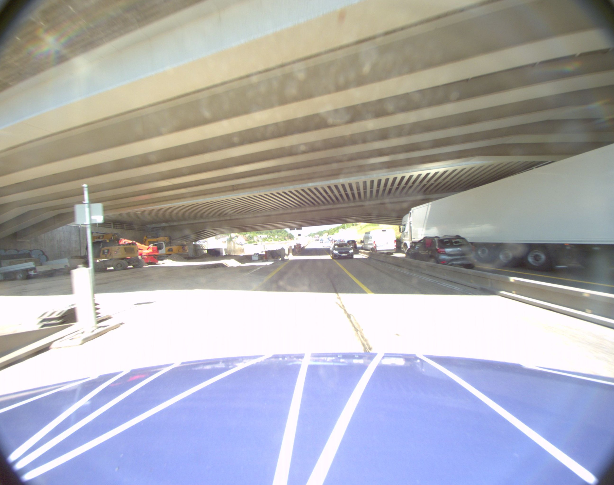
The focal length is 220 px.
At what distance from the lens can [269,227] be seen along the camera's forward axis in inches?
1792

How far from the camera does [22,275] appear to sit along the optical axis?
16770mm

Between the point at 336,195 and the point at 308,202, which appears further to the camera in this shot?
the point at 308,202

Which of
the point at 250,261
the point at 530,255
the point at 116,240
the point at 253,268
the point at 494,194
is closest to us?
the point at 530,255

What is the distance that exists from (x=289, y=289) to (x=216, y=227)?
37392mm

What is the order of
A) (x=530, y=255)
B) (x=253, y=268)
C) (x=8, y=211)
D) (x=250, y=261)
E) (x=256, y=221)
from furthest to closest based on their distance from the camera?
(x=256, y=221)
(x=250, y=261)
(x=8, y=211)
(x=253, y=268)
(x=530, y=255)

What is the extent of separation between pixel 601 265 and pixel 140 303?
1614 centimetres

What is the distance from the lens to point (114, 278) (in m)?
16.9

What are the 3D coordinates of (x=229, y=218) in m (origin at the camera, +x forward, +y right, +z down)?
(38.57, -14.15, -4.76)

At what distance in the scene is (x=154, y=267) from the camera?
2386 cm

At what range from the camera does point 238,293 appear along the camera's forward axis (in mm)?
7495

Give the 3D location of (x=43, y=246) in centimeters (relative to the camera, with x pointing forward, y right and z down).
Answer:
(2401, -2946, 13)

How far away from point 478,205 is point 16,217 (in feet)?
105

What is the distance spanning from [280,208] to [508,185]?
25966mm

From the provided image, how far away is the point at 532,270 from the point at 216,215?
116ft

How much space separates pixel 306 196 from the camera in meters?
24.7

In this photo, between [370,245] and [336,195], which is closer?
[370,245]

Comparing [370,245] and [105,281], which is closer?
[105,281]

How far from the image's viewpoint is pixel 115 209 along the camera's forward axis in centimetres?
1896

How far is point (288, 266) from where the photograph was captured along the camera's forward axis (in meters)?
15.2

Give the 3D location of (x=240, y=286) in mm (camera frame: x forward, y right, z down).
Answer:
(8595, -2703, 1661)

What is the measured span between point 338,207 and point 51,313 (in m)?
30.5

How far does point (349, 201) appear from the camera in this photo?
29.7m
